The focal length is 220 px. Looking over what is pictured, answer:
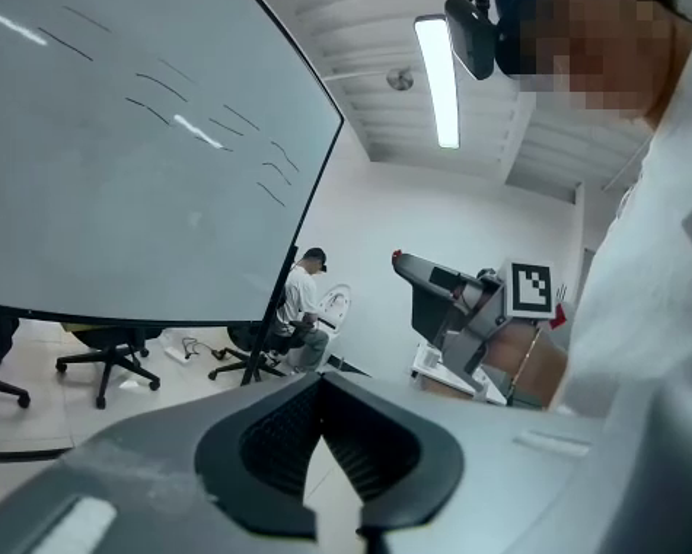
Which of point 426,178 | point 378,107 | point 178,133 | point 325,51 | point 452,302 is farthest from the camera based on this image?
point 426,178

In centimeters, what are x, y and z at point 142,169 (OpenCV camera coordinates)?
(-40.4, -21.1, 29.6)

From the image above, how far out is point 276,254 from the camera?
755 mm

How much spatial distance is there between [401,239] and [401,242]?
3.7 centimetres

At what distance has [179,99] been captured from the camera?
0.30 m

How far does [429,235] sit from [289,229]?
2.17 meters

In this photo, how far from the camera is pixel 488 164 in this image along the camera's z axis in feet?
7.79

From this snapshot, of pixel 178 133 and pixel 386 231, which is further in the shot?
pixel 386 231

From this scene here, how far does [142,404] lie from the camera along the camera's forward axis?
2.907ft

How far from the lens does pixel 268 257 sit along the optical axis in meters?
0.73

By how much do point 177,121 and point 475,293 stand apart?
0.61m

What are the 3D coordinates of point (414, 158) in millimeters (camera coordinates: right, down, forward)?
(972, -1591, 2734)

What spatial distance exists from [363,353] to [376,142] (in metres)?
2.79

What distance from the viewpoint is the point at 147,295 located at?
0.40 m

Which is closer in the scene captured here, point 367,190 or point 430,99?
point 430,99

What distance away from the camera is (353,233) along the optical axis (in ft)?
9.20

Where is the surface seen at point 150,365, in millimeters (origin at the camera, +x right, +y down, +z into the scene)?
(-1390, 691, 1192)

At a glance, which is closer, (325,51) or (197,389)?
(197,389)

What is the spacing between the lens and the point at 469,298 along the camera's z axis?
23.4 centimetres

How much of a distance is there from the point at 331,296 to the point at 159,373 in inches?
74.79

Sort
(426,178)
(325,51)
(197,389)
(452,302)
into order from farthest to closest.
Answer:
(426,178), (325,51), (197,389), (452,302)

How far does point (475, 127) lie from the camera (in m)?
1.90

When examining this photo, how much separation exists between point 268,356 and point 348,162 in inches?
111.48
